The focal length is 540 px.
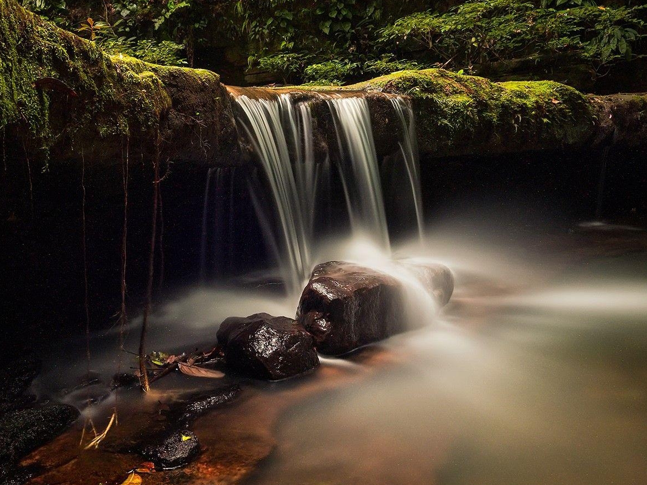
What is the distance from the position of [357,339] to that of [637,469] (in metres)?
2.11

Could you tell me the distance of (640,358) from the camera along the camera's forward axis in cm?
380

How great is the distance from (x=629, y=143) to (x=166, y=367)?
7.98 meters

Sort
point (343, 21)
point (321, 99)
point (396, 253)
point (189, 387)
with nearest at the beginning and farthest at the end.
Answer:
point (189, 387)
point (321, 99)
point (396, 253)
point (343, 21)

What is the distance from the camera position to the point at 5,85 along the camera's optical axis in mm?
2914

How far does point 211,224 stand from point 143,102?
2.68 meters

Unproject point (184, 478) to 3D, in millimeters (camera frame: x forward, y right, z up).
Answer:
(2551, -658, -1121)

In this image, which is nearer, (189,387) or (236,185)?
(189,387)

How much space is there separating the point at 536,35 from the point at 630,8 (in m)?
1.75

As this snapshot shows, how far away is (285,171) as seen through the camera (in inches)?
219

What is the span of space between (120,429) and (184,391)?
0.56 meters

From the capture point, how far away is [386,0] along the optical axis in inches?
473

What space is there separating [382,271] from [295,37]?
8.68 m

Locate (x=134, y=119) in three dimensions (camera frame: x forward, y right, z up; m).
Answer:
(3.88, -1.34, 0.88)

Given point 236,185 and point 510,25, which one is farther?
point 510,25

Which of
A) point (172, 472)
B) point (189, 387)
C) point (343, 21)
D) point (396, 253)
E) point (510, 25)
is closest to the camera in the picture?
point (172, 472)

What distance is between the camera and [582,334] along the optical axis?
4365 mm

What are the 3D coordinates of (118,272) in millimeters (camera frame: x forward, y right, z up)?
(5629, -2123, -311)

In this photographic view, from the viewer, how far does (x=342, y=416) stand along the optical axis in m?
3.21

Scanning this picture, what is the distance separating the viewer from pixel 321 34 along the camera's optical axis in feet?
39.5

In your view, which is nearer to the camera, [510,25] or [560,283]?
[560,283]

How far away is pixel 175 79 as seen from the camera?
14.1 feet

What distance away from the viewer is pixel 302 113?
5737mm
